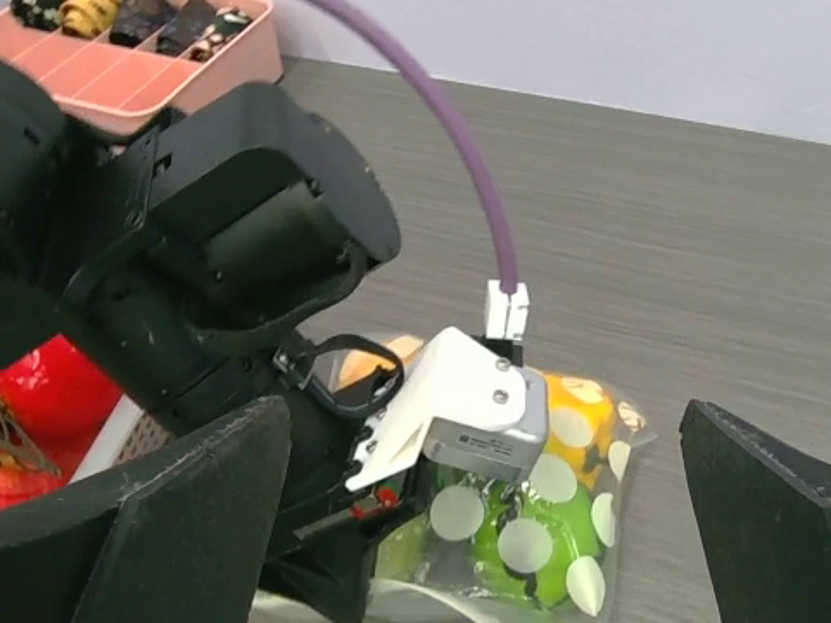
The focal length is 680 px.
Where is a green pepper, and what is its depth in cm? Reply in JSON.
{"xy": [519, 551], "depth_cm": 37.0}
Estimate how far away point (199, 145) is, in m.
0.201
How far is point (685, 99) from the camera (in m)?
0.717
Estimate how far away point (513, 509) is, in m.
0.377
